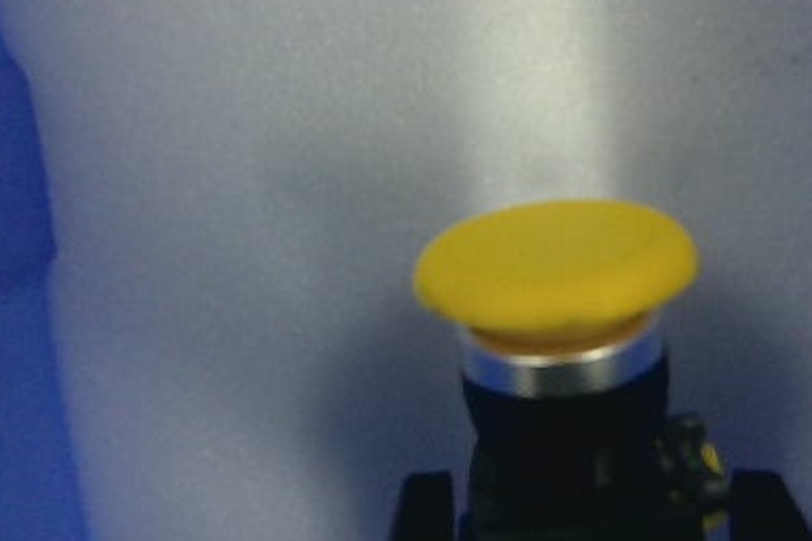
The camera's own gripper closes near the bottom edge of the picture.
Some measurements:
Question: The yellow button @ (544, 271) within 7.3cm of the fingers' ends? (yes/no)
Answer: Yes

